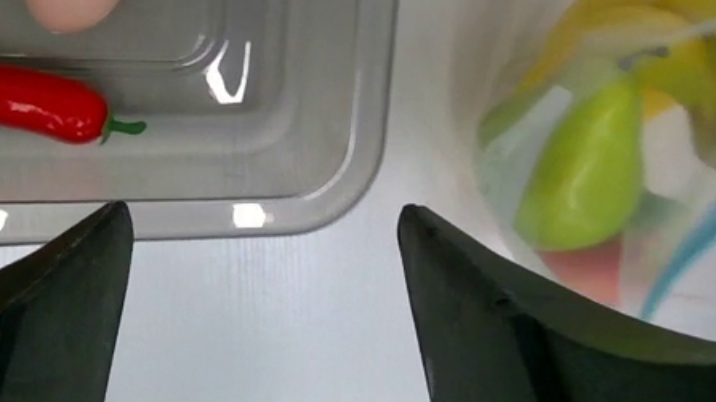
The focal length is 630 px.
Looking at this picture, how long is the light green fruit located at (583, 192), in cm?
7.9 cm
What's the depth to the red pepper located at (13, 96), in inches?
11.4 in
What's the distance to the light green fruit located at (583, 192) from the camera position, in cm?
25.8 cm
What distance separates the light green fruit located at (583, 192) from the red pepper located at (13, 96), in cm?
25.6 cm
